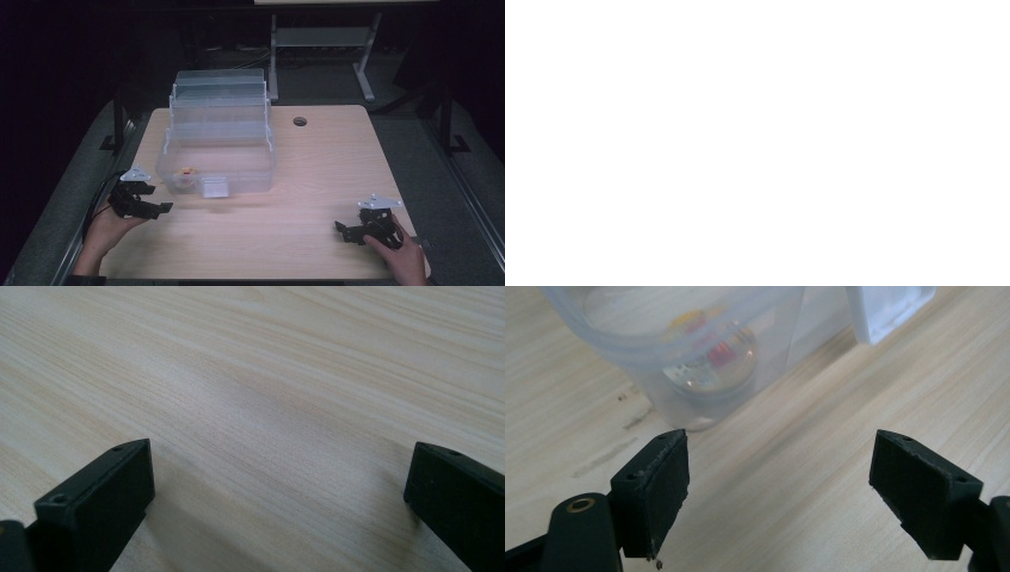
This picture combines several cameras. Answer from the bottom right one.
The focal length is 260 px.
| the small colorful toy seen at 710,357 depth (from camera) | 211 mm |
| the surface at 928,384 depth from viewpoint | 209 mm |
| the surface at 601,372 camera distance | 203 mm |
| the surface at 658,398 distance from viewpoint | 197 mm |
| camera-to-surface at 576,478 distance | 175 mm |
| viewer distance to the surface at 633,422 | 190 mm |
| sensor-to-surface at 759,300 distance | 233 mm |
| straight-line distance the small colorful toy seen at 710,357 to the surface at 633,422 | 78 mm |
